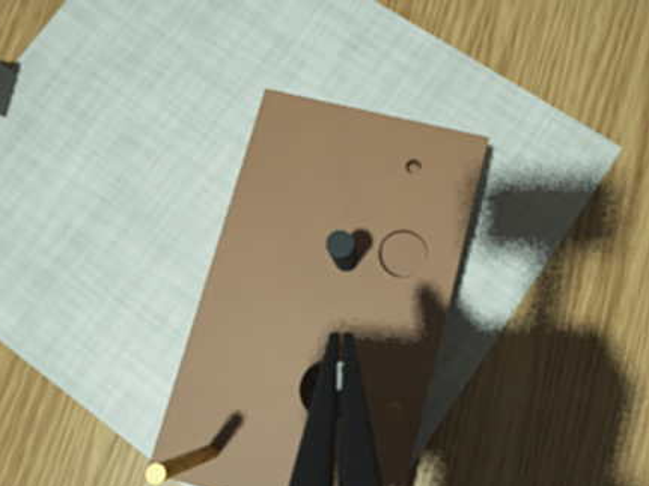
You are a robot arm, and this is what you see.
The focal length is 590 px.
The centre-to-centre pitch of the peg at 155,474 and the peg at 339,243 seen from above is 10.4 cm.
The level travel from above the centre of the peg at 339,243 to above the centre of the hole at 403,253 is 2.6 cm.
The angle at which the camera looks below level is 75 deg.
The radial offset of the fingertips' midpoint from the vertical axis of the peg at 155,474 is 8.0 cm.
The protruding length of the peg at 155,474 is 6.3 cm.
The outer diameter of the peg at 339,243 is 1.2 cm.
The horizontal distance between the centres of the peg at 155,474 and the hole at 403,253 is 12.3 cm.
